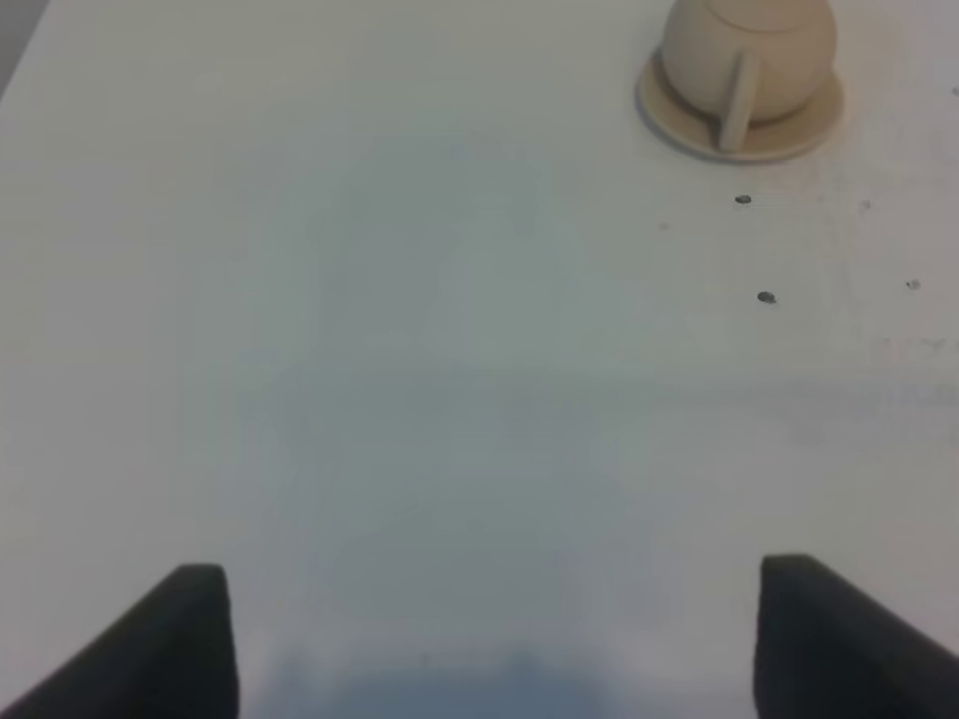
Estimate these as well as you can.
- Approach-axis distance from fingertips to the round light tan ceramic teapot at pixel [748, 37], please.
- 0.376 m
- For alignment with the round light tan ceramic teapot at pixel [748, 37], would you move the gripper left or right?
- right
